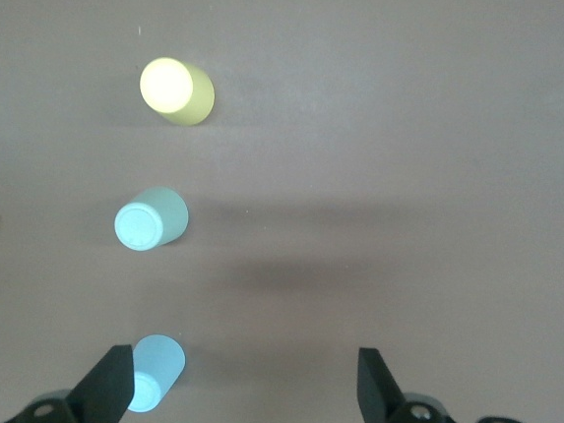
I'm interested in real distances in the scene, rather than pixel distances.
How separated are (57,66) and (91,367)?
42.1cm

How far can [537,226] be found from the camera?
1.673 feet

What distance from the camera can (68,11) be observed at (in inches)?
18.33

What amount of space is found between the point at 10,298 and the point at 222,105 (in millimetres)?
410

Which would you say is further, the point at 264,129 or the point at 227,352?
the point at 227,352

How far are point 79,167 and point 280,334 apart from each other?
357mm

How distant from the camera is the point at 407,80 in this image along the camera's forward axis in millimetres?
479

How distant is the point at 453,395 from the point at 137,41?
0.652 metres

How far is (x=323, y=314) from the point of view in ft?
1.747

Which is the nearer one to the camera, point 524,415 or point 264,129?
point 264,129

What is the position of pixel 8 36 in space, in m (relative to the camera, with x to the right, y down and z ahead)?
(-0.343, -0.219, 0.470)

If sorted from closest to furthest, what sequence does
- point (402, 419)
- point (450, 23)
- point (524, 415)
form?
point (402, 419), point (450, 23), point (524, 415)

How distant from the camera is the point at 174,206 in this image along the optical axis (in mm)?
477

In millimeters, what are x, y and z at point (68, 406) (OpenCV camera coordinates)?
(-64, 59, 111)

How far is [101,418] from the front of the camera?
0.396ft

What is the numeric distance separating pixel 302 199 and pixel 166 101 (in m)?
0.207

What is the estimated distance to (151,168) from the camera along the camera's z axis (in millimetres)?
500

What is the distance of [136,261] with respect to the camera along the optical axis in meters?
0.521

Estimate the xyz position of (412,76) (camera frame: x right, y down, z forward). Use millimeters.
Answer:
(163, -169, 478)

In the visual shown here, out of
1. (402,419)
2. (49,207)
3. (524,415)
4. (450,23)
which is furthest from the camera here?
(524,415)

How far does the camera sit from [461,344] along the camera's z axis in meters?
0.539

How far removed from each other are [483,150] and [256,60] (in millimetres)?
312

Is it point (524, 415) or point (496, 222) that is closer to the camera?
point (496, 222)
